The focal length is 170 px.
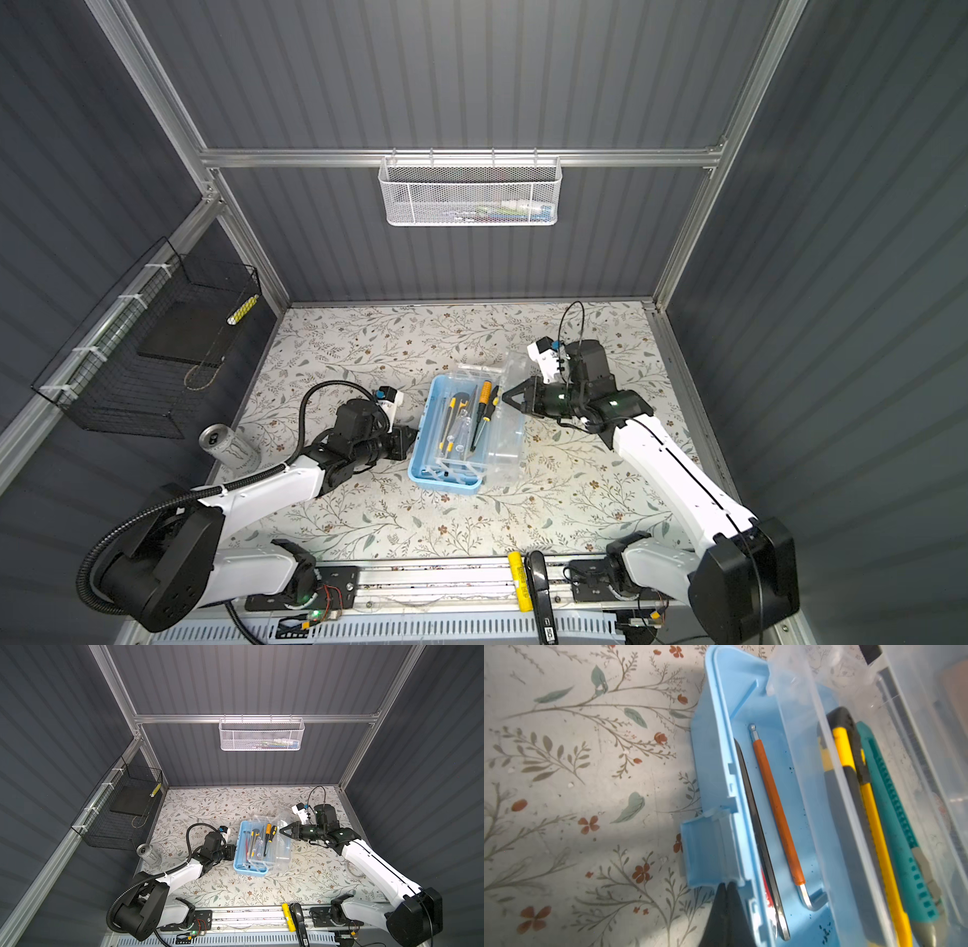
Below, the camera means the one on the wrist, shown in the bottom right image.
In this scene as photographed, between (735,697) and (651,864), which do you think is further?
(735,697)

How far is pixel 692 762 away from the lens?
0.556ft

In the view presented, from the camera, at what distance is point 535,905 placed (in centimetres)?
10.1

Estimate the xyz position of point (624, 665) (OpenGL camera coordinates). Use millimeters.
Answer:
(-98, 118, -163)

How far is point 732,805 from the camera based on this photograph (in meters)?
0.097

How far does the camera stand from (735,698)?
16.5 centimetres

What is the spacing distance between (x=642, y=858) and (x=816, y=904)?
0.605 feet

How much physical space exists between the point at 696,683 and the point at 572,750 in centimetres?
13.9

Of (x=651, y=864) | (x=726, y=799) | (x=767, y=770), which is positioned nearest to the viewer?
(x=726, y=799)

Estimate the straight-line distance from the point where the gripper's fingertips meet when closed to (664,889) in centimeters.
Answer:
6.3

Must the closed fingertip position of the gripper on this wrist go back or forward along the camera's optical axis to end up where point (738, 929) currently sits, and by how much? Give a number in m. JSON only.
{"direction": "back", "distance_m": 0.031}

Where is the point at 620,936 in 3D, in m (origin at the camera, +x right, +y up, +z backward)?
(-0.071, -0.088, -0.114)

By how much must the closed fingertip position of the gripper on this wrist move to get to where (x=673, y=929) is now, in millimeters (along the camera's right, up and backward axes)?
(-39, -44, -34)

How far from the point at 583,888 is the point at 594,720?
0.120 metres

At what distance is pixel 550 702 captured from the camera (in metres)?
0.129

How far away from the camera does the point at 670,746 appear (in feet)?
0.537

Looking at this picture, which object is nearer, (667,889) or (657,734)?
(667,889)

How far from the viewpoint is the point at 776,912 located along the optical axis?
0.161 metres

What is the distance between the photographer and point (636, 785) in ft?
0.465

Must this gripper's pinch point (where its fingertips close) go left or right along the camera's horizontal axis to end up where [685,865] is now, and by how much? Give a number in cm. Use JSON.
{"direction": "left", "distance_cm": 3.4}

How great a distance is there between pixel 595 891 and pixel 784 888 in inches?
6.40

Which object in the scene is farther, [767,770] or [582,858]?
[767,770]

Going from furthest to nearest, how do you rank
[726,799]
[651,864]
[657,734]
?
1. [657,734]
2. [651,864]
3. [726,799]

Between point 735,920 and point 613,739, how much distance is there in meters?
0.153

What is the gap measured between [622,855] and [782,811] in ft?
0.512

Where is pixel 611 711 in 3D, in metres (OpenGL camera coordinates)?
(-0.099, 0.069, -0.147)

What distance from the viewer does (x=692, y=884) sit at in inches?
5.34
